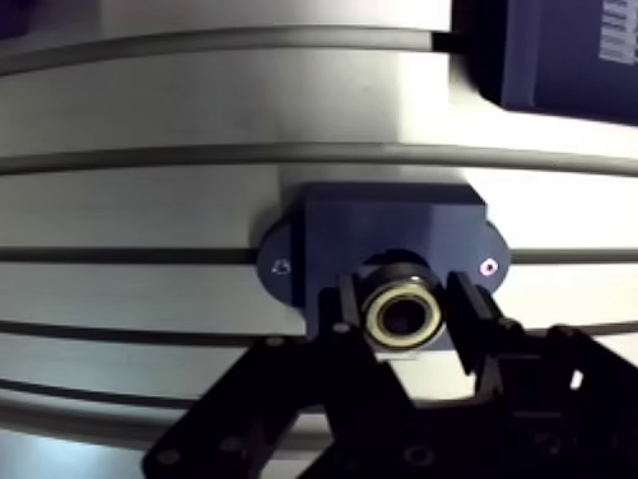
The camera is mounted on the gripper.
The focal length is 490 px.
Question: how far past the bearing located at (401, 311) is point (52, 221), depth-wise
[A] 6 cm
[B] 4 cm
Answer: B

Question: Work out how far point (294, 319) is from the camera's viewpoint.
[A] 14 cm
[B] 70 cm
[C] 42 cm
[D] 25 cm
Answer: D

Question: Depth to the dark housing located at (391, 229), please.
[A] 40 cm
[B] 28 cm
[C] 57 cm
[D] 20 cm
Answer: D

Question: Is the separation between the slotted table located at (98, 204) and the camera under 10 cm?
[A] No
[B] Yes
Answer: A

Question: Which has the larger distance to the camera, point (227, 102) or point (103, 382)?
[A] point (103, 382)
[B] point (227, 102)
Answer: A

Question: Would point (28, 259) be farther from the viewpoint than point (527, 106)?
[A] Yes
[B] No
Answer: A

